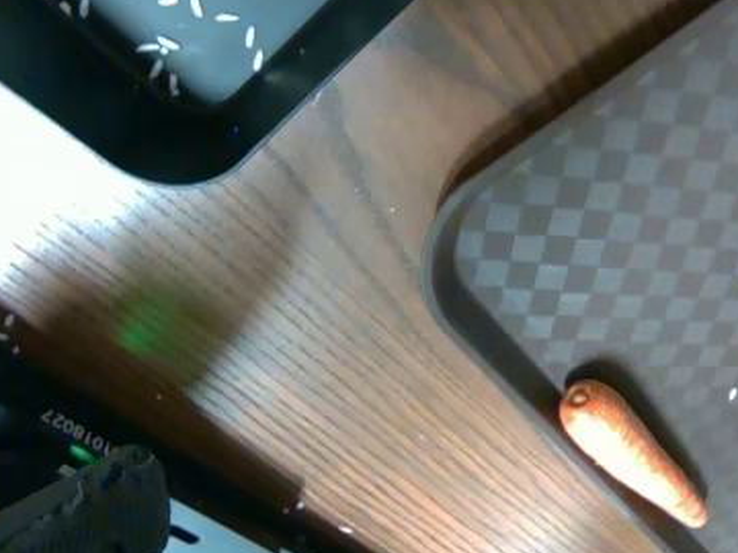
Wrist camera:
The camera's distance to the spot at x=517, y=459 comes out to 0.32m.
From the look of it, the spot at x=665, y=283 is 0.27m from the camera.
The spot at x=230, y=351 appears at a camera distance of 0.28m.
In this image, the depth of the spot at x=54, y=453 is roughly 0.27m.
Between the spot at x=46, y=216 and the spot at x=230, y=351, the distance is 0.08m.
